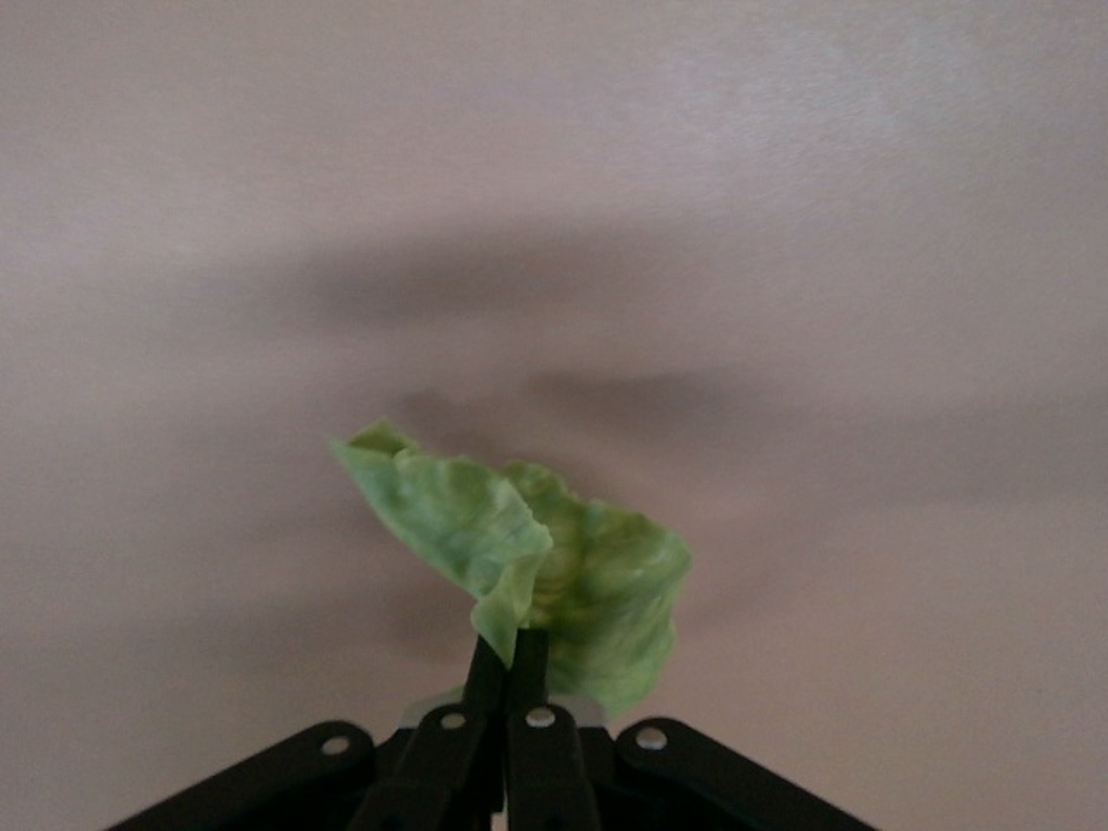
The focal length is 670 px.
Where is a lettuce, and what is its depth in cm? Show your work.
Pixel: (586, 572)
Opposite edges: (361, 489), (672, 640)
Apparent size = sqrt((672 - 361)**2 + (640 - 489)**2) = 346 px
True size ~ 8.7 cm
Depth = focal length * true size / apparent size = 670 * 8.7 / 346 = 16.8 cm
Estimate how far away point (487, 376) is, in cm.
24.5
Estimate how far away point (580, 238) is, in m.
0.226
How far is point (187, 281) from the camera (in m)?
0.244
